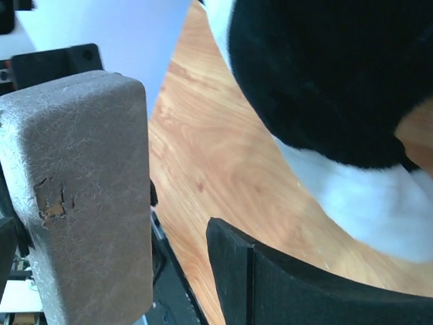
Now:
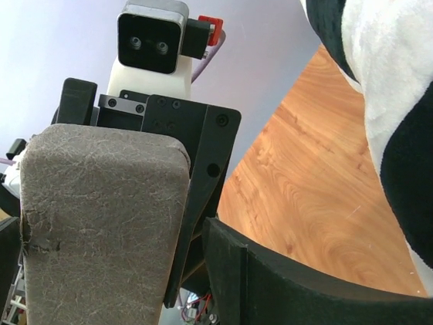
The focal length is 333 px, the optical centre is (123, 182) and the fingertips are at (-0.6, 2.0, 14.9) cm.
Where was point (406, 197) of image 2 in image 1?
[254, 84]
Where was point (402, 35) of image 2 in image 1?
out of view
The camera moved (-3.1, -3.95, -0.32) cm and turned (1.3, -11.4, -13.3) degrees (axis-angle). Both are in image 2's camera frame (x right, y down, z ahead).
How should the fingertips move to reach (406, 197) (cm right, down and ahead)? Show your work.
In image 1: (254, 84)
Lens distortion: small
Corrected for the turn = (254, 84) rotated by (-1.3, 11.4, 13.3) degrees = (358, 126)
Disparity in y = 126 - 197 = -71 px
Pixels from centre = 126 - 182 = -56 px
Depth = (focal length × move down - pixels from centre × move ahead) / disparity = (333 × (-3.95) - (-56) × (-0.32)) / (-71) = (-1315.35 - 17.92) / (-71) = -1333.27 / (-71) = 18.8 cm
Right of the camera ≈ 16.2 cm
Down from the camera ≈ 0.8 cm
From the fingertips = (right, down, depth) - fingertips = (16.2, 0.8, 18.8) - (-0.6, 2.0, 14.9) = (16.8, -1.2, 3.9) cm
Between the fingers? no
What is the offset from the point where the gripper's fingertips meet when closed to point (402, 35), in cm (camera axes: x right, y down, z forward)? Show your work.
In image 1: out of view, so can't triangulate
Estimated depth ≈ 17.4 cm
Right of the camera ≈ 14.8 cm
Down from the camera ≈ -7.8 cm
From the fingertips = (right, down, depth) - fingertips = (14.8, -7.8, 17.4) - (-0.6, 2.0, 14.9) = (15.4, -9.8, 2.5) cm
Between the fingers? no
